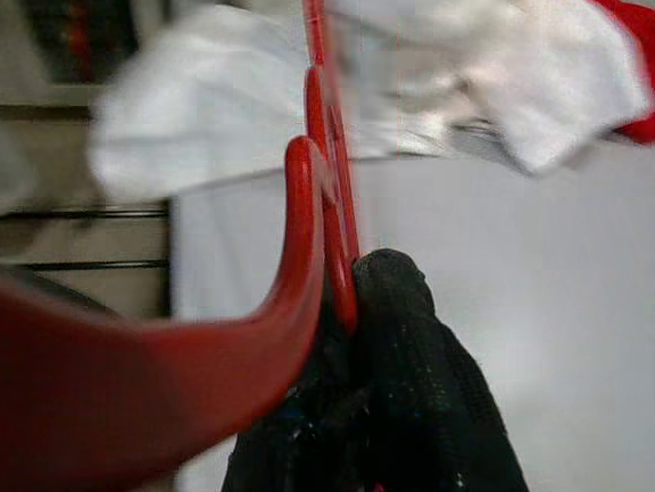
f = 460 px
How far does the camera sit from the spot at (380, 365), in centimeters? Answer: about 6.5 cm
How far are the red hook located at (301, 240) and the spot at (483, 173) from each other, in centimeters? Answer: about 31.8 cm
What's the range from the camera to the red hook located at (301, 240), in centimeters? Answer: about 6.8 cm
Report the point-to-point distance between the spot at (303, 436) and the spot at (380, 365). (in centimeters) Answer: about 1.4 cm
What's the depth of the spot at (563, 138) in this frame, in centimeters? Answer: about 36.3 cm
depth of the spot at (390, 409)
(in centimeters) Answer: about 6.1 cm
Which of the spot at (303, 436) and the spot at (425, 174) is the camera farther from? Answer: the spot at (425, 174)
